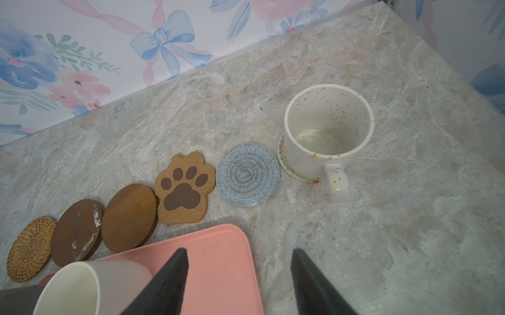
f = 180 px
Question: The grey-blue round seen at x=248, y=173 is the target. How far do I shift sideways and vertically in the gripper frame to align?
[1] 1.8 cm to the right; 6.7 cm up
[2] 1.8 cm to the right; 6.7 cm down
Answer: 2

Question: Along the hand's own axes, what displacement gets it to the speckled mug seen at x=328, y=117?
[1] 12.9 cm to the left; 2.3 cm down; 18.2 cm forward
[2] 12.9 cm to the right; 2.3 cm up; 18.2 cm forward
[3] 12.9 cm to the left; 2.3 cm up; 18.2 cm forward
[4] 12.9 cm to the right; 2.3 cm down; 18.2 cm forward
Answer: 2

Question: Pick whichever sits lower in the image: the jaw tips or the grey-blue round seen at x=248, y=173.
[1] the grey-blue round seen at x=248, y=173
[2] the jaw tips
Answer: 2

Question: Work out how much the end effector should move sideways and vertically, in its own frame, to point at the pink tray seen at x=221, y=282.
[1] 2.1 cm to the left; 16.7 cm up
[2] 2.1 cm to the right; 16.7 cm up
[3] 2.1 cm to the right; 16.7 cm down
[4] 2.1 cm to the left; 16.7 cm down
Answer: 4

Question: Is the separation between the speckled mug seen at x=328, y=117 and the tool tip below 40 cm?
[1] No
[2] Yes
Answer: 2

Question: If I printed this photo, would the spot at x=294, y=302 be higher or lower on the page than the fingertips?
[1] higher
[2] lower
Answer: 2

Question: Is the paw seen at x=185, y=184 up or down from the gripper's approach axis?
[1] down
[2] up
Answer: 1

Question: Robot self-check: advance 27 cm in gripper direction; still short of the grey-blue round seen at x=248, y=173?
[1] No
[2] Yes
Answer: 1

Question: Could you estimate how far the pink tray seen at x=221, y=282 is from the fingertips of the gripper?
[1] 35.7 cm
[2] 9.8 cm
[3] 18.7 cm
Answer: 3

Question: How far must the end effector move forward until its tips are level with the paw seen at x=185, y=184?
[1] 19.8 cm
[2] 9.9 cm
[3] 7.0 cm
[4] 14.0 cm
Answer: 1

